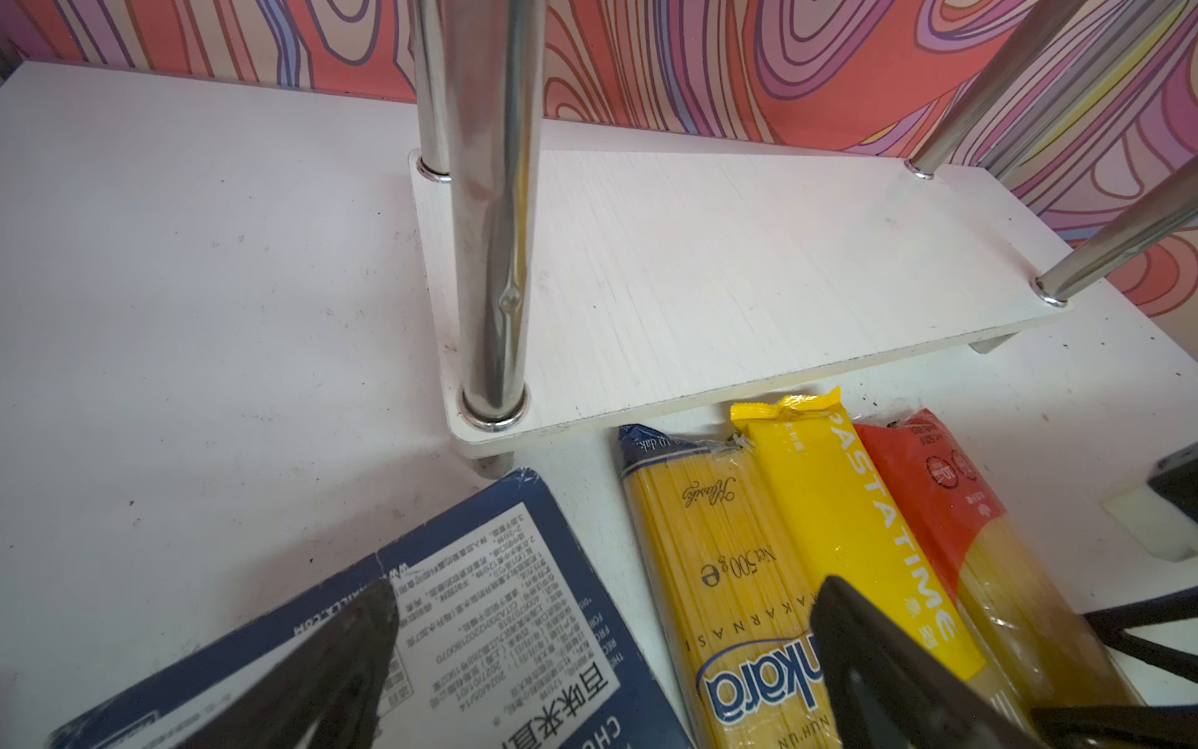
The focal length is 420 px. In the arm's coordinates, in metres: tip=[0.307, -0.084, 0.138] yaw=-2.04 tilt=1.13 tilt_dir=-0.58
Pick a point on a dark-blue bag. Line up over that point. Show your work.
Dark-blue bag: at (587, 612)
Going straight down, the gripper lands at: (560, 638)
Gap right in the image ≈ 0.008 m
Gap up in the image ≈ 0.008 m
Image right, in the arm's axes = (cos(yaw), sin(yaw)) = (cos(-2.04), sin(-2.04)) = (-0.452, -0.892)
Image up, in the arm's axes = (-sin(yaw), cos(yaw)) = (0.892, -0.452)
Move = gap right × image right + gap up × image up = 0.008 × (-0.452, -0.892) + 0.008 × (0.892, -0.452) = (0.004, -0.011) m
Goal = tip + move = (0.307, -0.084) + (0.004, -0.011) = (0.311, -0.095) m
Distance to move = √(0.004² + (-0.011)²) = 0.012 m
Lined up to begin with (within 0.02 m)? 0.012 < 0.02, so yes
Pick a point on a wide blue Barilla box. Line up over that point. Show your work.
Wide blue Barilla box: at (493, 616)
Going straight down, the gripper lands at: (560, 638)
Gap right in the image ≈ -0.023 m
Gap up in the image ≈ 0.005 m
Image right, in the arm's axes = (cos(yaw), sin(yaw)) = (cos(-2.04), sin(-2.04)) = (-0.452, -0.892)
Image up, in the arm's axes = (-sin(yaw), cos(yaw)) = (0.892, -0.452)
Move = gap right × image right + gap up × image up = -0.023 × (-0.452, -0.892) + 0.005 × (0.892, -0.452) = (0.015, 0.018) m
Goal = tip + move = (0.307, -0.084) + (0.015, 0.018) = (0.322, -0.066) m
Distance to move = √(0.015² + 0.018²) = 0.023 m
Lined up to begin with (within 0.02 m)? 0.023 ≥ 0.02, so no
